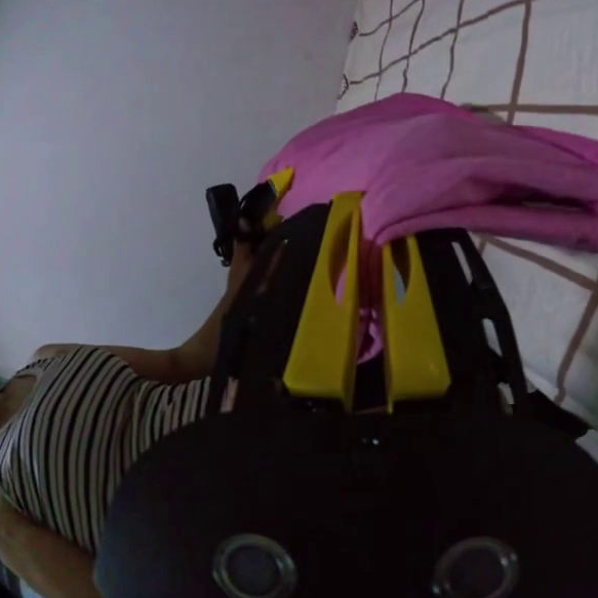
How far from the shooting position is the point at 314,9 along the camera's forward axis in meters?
0.86

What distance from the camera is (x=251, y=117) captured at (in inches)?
41.74

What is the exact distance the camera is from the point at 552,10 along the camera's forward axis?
176 mm

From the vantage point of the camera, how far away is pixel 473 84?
40.2 centimetres

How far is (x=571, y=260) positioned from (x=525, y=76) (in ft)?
1.08

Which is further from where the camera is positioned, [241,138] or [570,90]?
[241,138]

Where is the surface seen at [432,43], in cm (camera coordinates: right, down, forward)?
(32.0, -67.3, 50.7)

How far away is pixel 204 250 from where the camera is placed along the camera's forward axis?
4.190ft

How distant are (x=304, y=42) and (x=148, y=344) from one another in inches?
62.24

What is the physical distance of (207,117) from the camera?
1025 mm

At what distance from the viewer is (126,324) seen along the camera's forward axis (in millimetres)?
1350

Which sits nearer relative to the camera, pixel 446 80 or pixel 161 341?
pixel 446 80

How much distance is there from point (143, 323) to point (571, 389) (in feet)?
5.15

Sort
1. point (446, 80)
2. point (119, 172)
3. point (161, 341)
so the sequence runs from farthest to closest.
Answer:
point (161, 341)
point (119, 172)
point (446, 80)

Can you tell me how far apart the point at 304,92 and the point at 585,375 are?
52.47 inches

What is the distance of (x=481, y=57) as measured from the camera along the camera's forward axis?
362 millimetres

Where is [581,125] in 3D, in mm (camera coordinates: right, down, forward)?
(377, -223, 213)

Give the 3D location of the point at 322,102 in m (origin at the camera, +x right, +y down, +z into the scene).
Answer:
(0.064, -0.850, 1.076)

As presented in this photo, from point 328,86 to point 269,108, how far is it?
11.35 inches

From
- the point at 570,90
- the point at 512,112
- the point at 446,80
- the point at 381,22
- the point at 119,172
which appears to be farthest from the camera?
the point at 119,172

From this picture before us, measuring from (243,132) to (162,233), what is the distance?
54.8cm

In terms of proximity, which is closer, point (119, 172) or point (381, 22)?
point (381, 22)

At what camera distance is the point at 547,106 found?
0.845ft
